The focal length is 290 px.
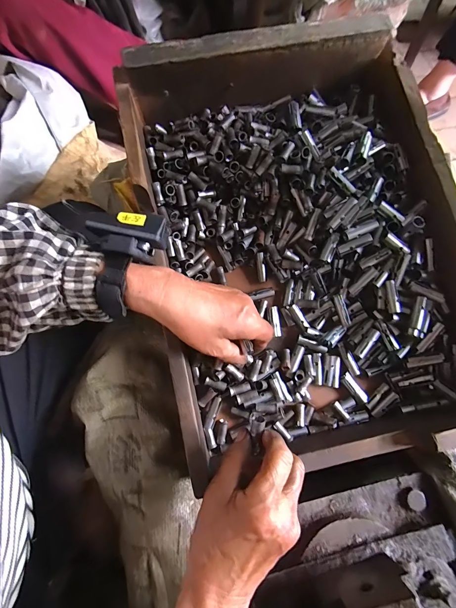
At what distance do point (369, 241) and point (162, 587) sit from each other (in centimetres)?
42.4

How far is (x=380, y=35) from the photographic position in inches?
12.70

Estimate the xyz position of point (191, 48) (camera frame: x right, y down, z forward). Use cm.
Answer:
(-3.9, -27.0, 30.4)

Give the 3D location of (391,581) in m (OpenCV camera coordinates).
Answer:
(0.133, 0.225, 0.233)

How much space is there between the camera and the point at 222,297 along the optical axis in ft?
0.916

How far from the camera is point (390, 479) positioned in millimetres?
305

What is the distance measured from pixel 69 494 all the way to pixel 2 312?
1.366 ft

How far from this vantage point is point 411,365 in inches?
12.81

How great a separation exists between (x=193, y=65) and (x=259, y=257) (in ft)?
0.727

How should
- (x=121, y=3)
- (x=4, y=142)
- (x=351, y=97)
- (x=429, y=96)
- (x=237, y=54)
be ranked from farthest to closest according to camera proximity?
(x=429, y=96) → (x=121, y=3) → (x=4, y=142) → (x=351, y=97) → (x=237, y=54)

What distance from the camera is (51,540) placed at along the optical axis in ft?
1.497

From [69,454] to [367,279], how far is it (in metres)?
0.604

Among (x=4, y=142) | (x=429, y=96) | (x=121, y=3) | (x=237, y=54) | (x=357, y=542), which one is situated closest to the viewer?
(x=357, y=542)

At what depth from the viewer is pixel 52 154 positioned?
1.759ft

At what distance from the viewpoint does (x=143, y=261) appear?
0.902 feet

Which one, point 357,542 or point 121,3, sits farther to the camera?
point 121,3

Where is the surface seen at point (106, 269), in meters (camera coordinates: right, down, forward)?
(-0.107, -0.030, 0.255)

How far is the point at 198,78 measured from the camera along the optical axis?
0.332m

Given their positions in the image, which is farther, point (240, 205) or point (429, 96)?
point (429, 96)

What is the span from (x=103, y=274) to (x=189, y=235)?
0.140 meters

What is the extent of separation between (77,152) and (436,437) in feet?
2.322

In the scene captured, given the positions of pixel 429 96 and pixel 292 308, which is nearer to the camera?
pixel 292 308

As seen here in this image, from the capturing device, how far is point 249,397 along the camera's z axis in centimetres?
32.9
